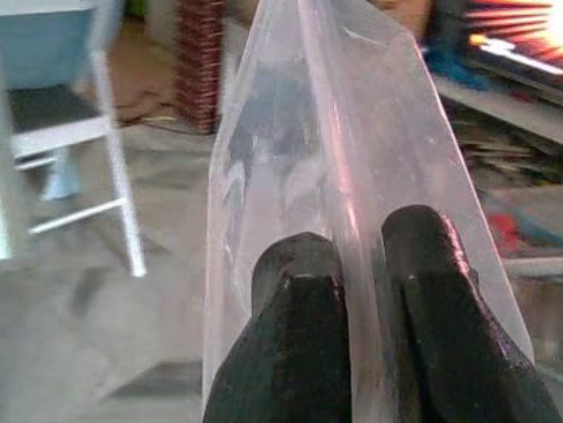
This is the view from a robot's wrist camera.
### How distant is the spot at (532, 387) from the spot at (31, 134) (inches)? Roughly is fine. Tell me briefly.
The straight-line distance between the spot at (31, 134) and the spot at (532, 387) is 40 inches.

### How far does the camera sit from the spot at (68, 334) (inches)? Roughly is fine. Tell me briefly.
The depth of the spot at (68, 334) is 42 inches.

### Looking at this photo, is the spot at (147, 268) farther from the camera than the spot at (31, 134)? True or false?
True.

### How far from the camera would you say the spot at (368, 233) is (inches)? Roughly is fine. Tell me briefly.
The z-distance from the camera to the spot at (368, 233) is 4 inches.

### From where this photo was taken, how far away is the spot at (532, 387) (inches)? Roughly is fine. Tell me briefly.
Seen from the camera, the spot at (532, 387) lies at a depth of 2 inches.

### depth of the spot at (352, 190)
(Unit: inches) Roughly is fine. Tell me briefly.
The spot at (352, 190) sits 4 inches from the camera.

